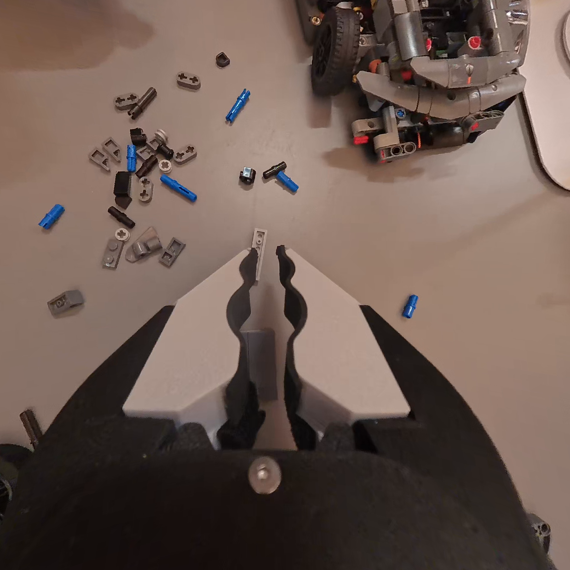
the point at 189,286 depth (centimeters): 16.9
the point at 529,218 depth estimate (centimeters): 21.6
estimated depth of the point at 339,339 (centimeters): 8.3
